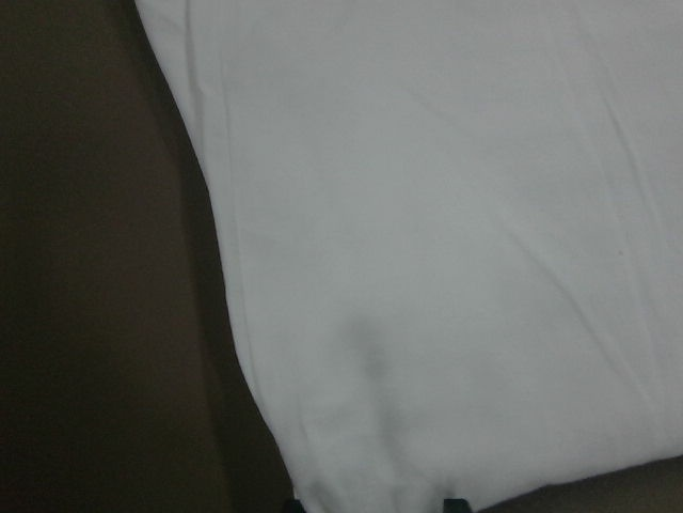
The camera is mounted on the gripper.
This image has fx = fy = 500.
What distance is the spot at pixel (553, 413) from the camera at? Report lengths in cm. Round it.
18 centimeters.
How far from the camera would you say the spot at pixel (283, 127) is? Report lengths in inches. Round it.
8 inches.
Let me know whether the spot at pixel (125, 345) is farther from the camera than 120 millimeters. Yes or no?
Yes.
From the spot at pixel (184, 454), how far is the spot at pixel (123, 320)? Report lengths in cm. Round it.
5 centimeters.
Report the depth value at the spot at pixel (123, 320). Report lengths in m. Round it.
0.17 meters.
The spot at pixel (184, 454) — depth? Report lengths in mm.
166 millimeters.
